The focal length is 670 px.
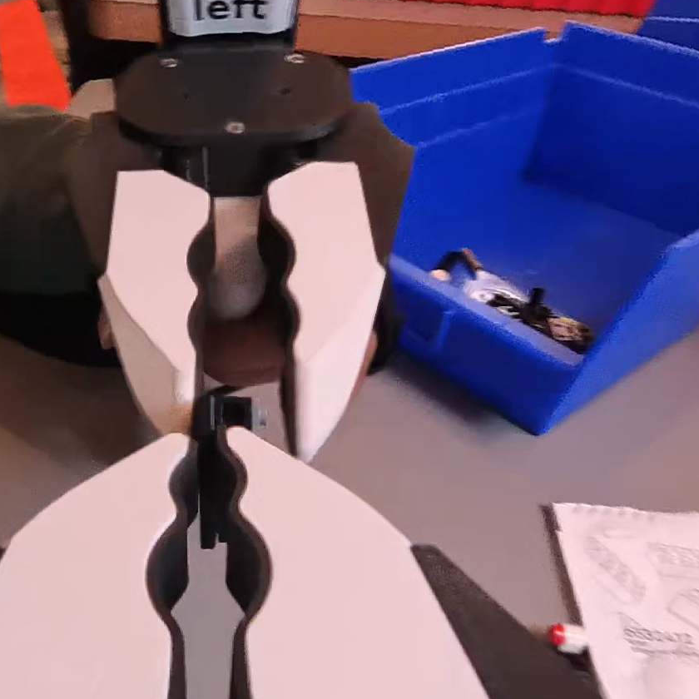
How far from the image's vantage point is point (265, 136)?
20.8cm

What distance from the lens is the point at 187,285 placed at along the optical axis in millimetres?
168

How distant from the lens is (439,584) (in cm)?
8.9

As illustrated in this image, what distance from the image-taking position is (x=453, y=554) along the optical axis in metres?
0.27

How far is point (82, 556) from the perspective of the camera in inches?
3.31

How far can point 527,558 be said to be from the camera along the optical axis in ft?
0.91

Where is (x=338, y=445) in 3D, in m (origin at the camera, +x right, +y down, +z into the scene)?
(-0.007, 0.047, 0.314)

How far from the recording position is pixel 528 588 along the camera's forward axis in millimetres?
265

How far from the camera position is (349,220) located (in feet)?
0.63

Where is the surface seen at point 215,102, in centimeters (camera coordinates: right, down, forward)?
(-4.2, -7.1, 21.5)

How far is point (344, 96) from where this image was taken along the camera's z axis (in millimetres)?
223

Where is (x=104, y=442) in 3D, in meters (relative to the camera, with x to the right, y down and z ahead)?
(-0.111, 0.042, 0.288)
